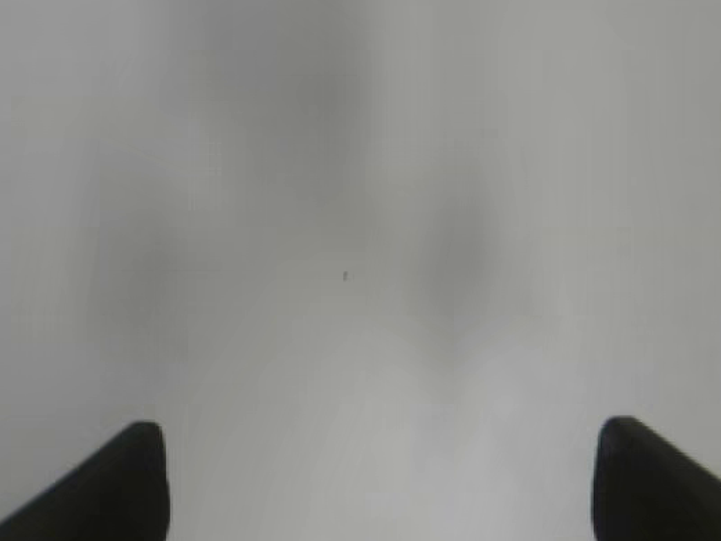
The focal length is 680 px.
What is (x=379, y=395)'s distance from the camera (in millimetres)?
258

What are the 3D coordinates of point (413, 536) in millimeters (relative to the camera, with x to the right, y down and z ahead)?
(20, 100, 257)

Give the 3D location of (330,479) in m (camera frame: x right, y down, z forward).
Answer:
(-0.012, 0.079, 0.258)

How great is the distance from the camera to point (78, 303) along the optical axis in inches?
10.31

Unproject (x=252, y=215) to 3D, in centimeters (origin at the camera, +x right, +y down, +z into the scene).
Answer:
(-4.1, -2.1, 26.0)

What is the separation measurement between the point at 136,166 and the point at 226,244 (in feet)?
0.15

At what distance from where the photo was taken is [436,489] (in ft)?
0.84

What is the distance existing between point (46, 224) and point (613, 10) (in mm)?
229

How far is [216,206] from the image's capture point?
0.855 feet

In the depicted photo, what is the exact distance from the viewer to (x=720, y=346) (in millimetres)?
253

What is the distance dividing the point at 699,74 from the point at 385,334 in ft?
0.50

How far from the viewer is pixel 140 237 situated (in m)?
0.26

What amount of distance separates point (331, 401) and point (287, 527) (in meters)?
0.05

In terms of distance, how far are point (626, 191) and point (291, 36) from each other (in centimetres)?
13.9

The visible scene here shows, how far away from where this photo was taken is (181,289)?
0.26 metres

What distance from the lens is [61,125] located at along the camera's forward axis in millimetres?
263

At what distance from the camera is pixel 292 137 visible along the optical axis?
26.0cm

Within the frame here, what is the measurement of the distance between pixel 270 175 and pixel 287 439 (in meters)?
0.10
